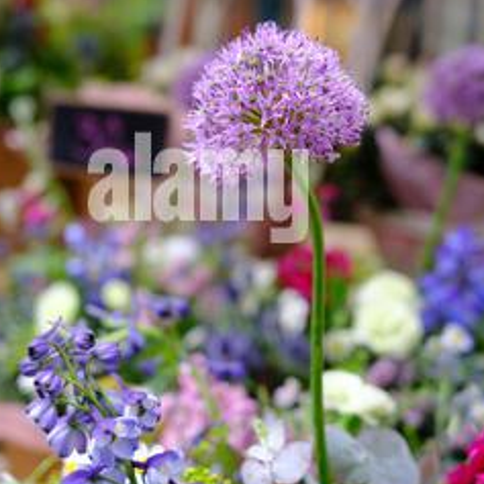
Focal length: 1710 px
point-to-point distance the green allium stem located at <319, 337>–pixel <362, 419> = 14.8 cm
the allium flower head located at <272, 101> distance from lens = 97.6 cm
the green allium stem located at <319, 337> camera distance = 103.9 cm
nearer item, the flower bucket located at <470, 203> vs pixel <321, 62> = pixel <321, 62>
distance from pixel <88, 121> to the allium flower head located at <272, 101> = 86.4 cm
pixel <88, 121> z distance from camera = 182.4 cm
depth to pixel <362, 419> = 116.6 cm
